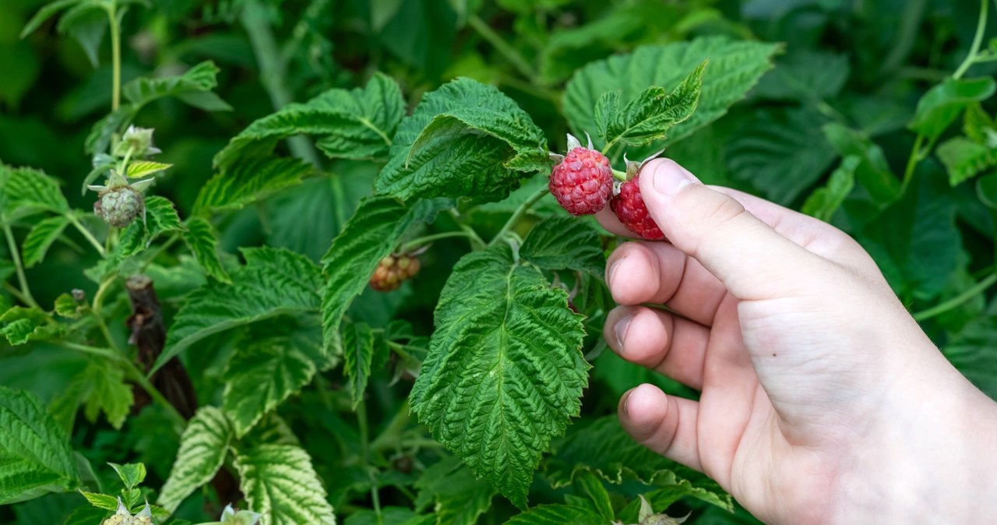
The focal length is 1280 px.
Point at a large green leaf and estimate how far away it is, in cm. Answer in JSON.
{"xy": [502, 368], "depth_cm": 39.8}
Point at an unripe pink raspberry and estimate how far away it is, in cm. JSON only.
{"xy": [581, 179], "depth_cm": 38.9}
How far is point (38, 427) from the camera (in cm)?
44.1
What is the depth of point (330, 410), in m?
0.53
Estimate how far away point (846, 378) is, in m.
0.40
